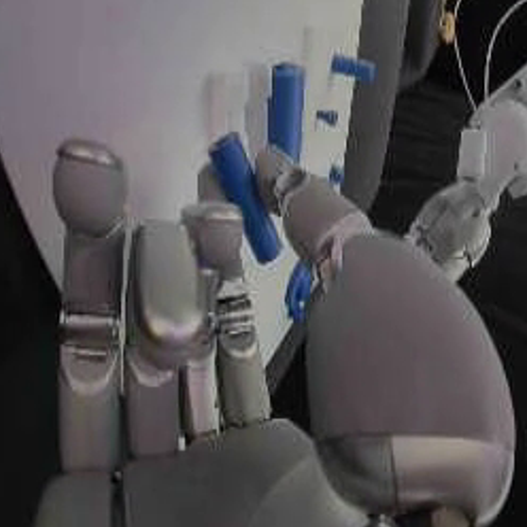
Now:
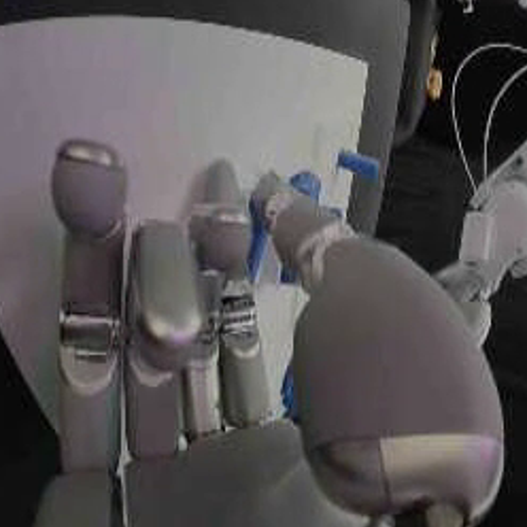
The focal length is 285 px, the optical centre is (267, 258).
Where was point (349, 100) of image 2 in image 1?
[347, 16]
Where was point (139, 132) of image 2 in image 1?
[156, 7]
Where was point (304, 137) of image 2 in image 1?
[302, 39]
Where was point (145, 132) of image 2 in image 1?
[161, 8]
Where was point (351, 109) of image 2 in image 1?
[350, 25]
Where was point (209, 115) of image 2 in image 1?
[214, 3]
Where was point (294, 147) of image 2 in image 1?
[292, 47]
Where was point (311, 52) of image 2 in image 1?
out of view
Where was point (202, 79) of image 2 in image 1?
out of view
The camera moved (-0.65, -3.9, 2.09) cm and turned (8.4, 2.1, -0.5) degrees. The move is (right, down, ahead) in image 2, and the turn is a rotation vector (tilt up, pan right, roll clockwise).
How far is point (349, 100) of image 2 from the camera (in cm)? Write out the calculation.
Match in image 1: (347, 16)
Lens distortion: too large to triangulate
Estimated depth ≈ 27.9 cm
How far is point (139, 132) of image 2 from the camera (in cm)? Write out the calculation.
Match in image 1: (156, 7)
Lens distortion: too large to triangulate
Estimated depth ≈ 9.7 cm
